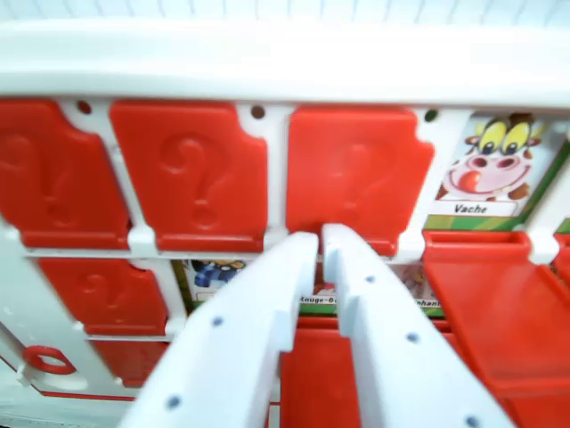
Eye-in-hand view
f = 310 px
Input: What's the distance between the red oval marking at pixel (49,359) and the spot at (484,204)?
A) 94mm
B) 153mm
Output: B
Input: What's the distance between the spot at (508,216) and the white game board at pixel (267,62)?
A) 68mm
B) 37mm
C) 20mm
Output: A
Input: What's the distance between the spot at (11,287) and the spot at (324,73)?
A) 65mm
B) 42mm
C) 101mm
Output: C
